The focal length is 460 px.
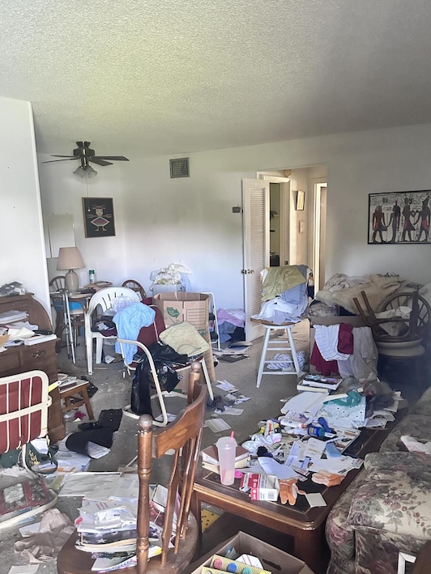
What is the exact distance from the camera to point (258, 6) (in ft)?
6.73

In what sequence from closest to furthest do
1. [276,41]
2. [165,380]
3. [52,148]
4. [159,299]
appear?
[276,41] → [165,380] → [159,299] → [52,148]

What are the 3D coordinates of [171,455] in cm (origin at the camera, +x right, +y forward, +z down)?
(-29, 300, 113)

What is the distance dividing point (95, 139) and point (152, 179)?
148 centimetres

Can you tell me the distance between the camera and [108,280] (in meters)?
6.67

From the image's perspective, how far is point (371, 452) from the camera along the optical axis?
189 centimetres

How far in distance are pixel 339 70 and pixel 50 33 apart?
1691 mm

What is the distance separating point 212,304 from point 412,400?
9.74ft

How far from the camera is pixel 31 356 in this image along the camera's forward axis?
2.98m

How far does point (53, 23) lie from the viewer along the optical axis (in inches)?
87.4

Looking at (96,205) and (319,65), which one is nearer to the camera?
(319,65)

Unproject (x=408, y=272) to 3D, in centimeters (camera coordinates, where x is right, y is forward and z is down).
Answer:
(205, 481, -15)

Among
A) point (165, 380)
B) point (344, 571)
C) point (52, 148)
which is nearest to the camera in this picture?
point (344, 571)

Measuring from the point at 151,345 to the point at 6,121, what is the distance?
1.94 meters

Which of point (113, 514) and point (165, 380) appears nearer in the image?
point (113, 514)

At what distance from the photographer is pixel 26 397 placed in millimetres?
2254

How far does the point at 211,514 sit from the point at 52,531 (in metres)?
0.80

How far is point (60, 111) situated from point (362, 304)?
10.2 feet

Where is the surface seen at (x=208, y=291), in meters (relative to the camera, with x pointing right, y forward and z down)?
(-0.09, 6.25, 0.07)

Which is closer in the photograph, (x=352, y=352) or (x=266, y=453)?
(x=266, y=453)

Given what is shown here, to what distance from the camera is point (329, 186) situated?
5.13 m

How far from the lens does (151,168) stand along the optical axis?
6460 mm

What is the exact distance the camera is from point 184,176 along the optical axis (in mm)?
6224
